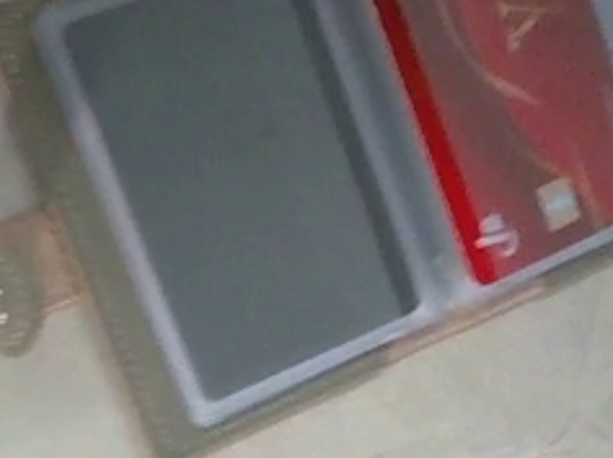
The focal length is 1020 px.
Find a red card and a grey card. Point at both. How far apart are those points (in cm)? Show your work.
Red card: at (508, 63), depth: about 23.4 cm
Grey card: at (234, 182), depth: about 21.9 cm
Gap in the image plane: about 6.8 cm
Depth gap = 23.4 - 21.9 = 1.5 cm
Total distance = sqrt(gap in the image plane^2 + depth gap^2) = sqrt(6.8^2 + 1.5^2) = 7.0 cm
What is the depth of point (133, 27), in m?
0.212
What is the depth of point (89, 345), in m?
0.219
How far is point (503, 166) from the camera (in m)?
0.233
